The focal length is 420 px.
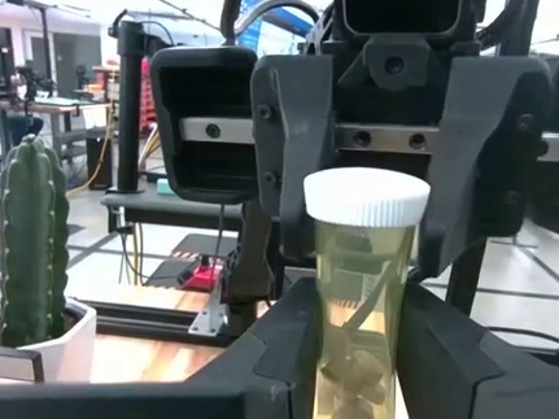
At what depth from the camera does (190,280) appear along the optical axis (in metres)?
1.93

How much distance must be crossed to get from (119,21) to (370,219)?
1.06m

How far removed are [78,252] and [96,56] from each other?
103.13 inches

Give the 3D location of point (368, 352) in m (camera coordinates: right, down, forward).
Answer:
(0.019, 0.030, 0.087)

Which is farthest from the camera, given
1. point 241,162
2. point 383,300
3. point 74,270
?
point 74,270

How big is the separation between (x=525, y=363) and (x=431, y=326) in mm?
18

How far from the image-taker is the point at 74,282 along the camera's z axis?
2.56 meters

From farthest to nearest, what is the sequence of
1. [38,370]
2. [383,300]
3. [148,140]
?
[148,140] > [38,370] > [383,300]

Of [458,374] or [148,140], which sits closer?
[458,374]

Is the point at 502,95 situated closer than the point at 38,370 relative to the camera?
Yes

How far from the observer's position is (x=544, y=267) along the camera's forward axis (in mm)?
3267

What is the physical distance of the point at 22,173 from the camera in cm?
48.0

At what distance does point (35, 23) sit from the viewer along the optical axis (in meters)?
4.42

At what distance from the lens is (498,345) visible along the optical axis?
0.07 meters

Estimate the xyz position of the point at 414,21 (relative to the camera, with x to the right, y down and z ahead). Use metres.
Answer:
(0.051, -0.071, 0.156)

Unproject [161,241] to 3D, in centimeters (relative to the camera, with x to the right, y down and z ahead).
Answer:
(-84.1, 23.5, 309.9)

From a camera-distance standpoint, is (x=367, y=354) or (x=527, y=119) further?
(x=527, y=119)

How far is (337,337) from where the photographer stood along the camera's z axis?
0.288ft

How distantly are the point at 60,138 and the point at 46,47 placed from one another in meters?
0.87

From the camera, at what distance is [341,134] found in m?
0.16

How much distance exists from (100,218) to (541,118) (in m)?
3.86

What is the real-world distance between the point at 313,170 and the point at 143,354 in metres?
0.67

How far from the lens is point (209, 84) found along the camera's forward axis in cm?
17.3
